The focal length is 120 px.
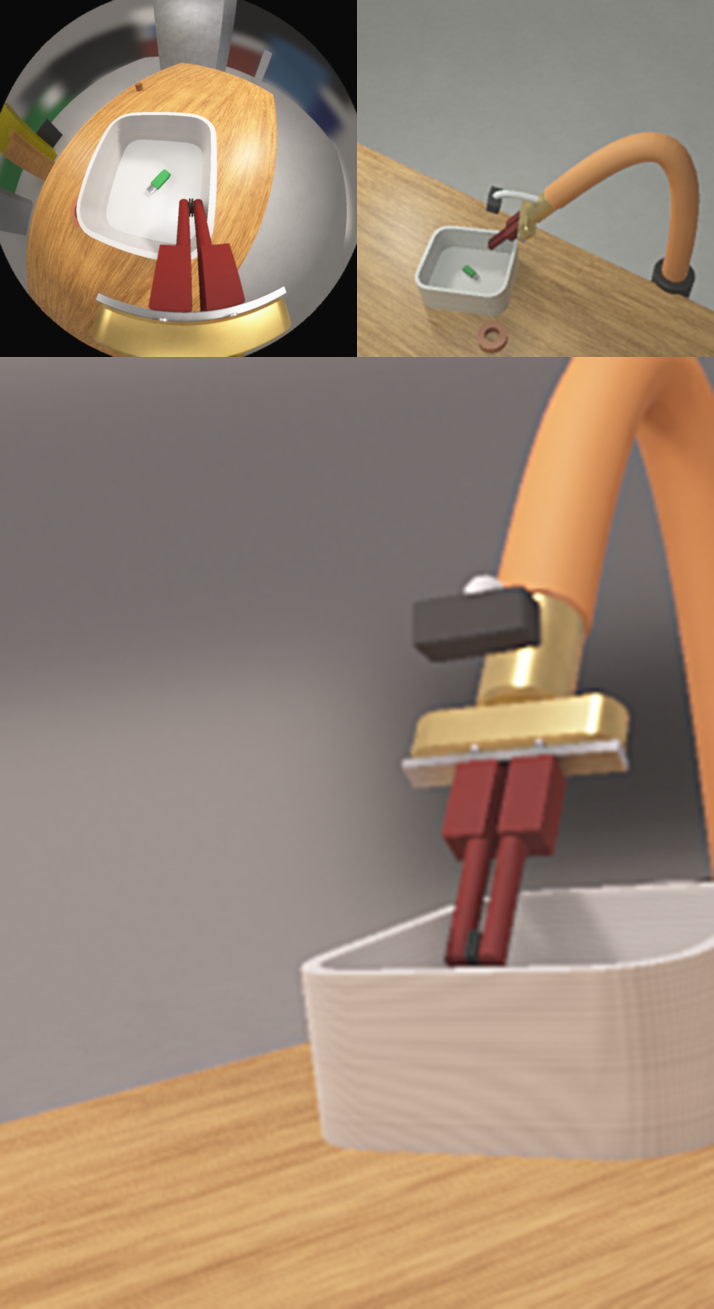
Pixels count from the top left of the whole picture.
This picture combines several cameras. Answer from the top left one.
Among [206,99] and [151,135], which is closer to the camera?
[151,135]

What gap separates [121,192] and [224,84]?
51.0 centimetres

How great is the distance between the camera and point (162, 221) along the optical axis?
17.5 centimetres

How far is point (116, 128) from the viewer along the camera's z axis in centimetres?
17.6

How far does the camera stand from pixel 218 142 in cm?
23.0

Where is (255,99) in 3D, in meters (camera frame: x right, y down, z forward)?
(0.292, -0.299, 0.310)

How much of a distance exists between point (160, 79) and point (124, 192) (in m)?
0.462

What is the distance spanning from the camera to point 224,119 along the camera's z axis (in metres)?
0.257

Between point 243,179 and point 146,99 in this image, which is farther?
point 146,99

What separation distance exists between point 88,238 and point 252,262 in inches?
47.77

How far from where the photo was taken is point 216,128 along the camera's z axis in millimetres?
245

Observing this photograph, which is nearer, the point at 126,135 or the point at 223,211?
the point at 223,211

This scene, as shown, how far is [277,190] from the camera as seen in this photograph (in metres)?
0.969

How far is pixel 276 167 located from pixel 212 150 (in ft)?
4.785

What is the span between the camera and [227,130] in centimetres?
24.3

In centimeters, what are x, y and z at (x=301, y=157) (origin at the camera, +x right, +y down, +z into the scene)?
(196.3, -34.2, 112.7)

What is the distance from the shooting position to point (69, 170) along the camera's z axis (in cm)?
21.8
